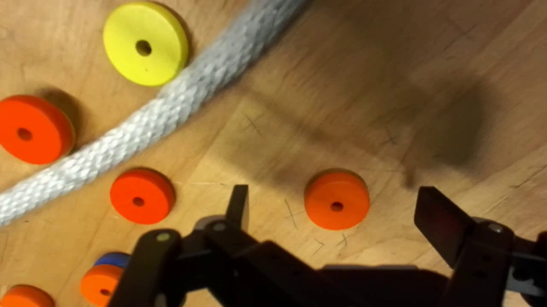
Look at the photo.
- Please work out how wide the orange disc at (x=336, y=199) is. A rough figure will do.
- 4 cm or so.
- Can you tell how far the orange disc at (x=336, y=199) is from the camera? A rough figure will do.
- That's 18 cm.
